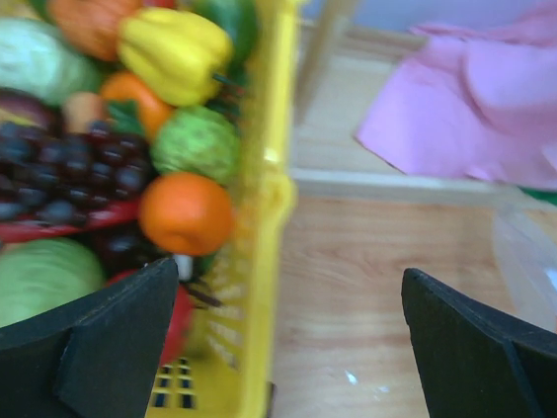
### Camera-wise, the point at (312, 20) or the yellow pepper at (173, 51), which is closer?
yellow pepper at (173, 51)

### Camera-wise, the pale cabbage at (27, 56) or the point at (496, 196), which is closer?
pale cabbage at (27, 56)

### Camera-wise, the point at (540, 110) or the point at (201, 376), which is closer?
point at (201, 376)

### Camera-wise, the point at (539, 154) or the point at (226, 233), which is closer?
point at (226, 233)

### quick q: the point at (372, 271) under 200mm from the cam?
no

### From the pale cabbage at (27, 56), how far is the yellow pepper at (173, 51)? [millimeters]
136

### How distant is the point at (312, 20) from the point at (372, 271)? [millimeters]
359

